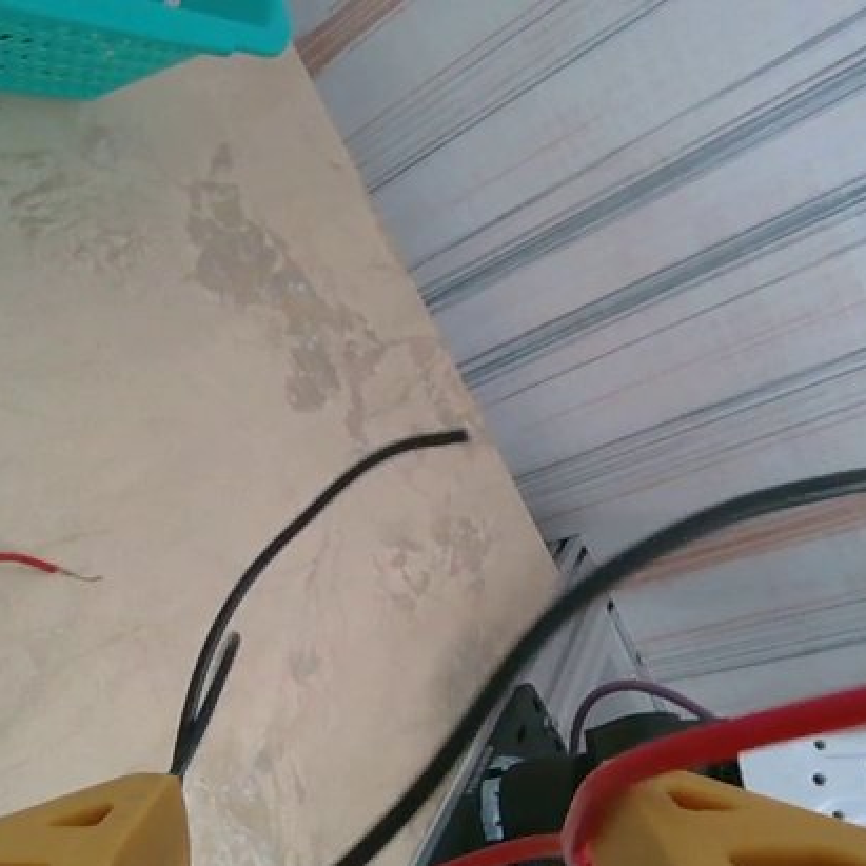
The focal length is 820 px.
(1) Tell me the along-axis distance from the gripper's tips to the teal basket at (30,47). Answer in m. Format: JSON
Solution: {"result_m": 0.291}
(2) How far do I shift left or right to line up with the teal basket at (30,47) (m)? Format: JSON Count right as positive.
Solution: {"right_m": -0.137}
(3) What up/down adjustment of the end effector, in its own frame, centers it on the teal basket at (30,47) (m)? Format: JSON Use signs: + is down.
Solution: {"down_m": -0.091}
